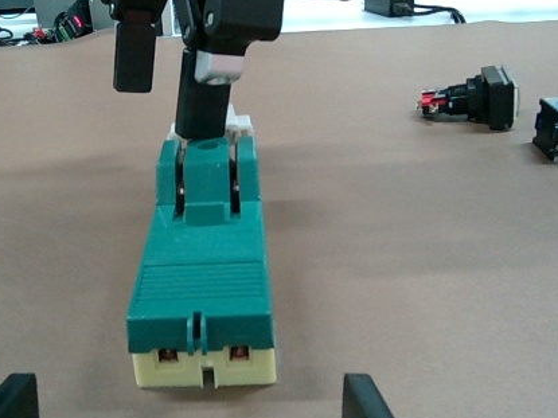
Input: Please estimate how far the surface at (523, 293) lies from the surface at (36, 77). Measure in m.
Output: Approx. 0.501 m
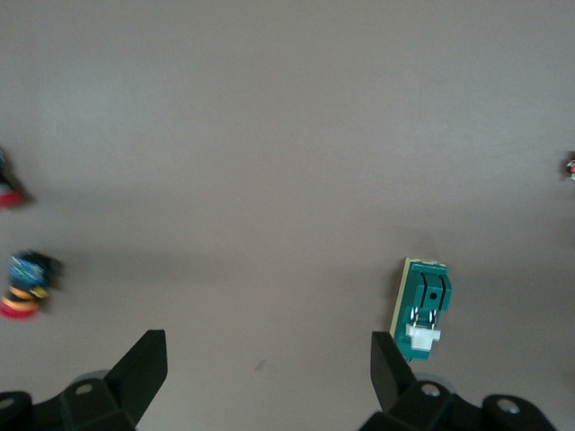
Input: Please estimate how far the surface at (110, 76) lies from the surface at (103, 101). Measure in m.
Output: Approx. 0.028 m
